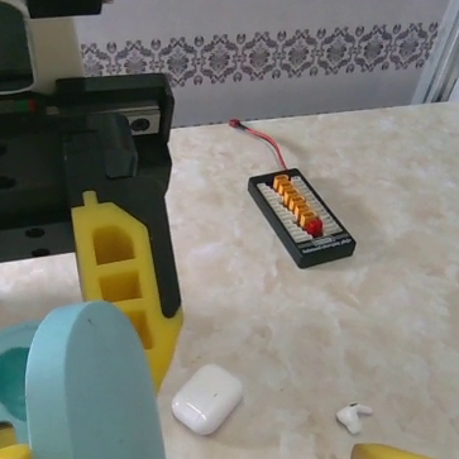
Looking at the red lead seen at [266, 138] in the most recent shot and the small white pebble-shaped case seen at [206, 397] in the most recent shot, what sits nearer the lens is the small white pebble-shaped case.
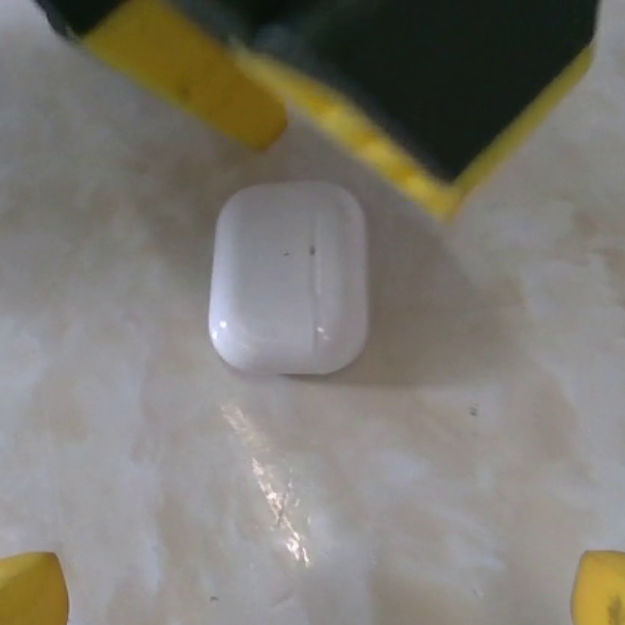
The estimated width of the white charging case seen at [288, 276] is 4.4 cm.
